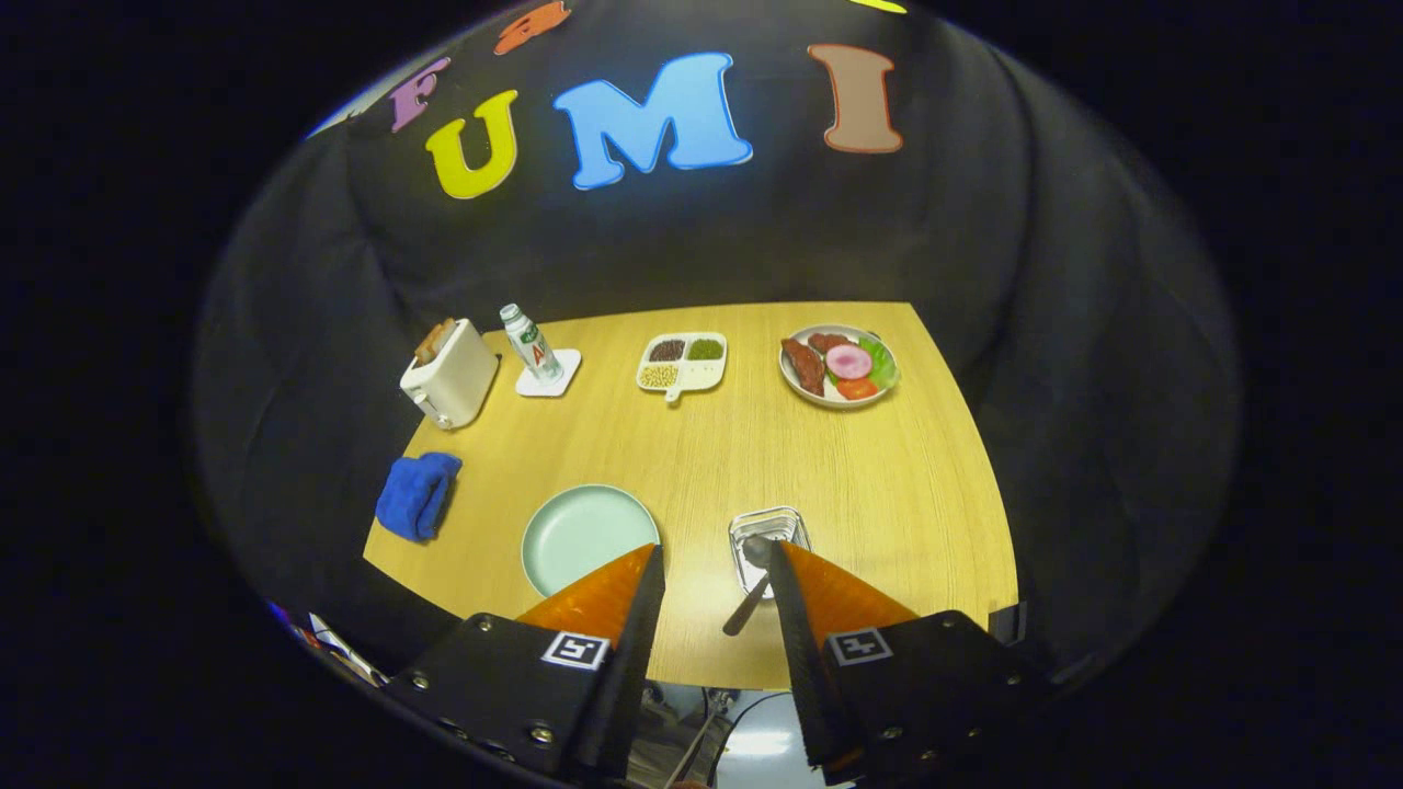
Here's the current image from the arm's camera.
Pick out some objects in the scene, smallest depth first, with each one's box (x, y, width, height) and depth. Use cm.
1. round food plate: [522, 484, 138, 113]; 45.6 cm
2. white toaster: [400, 319, 99, 111]; 58.9 cm
3. bread slice: [414, 318, 42, 48]; 59.0 cm
4. white bottle: [500, 304, 63, 80]; 59.8 cm
5. white divided tray: [636, 332, 93, 71]; 63.1 cm

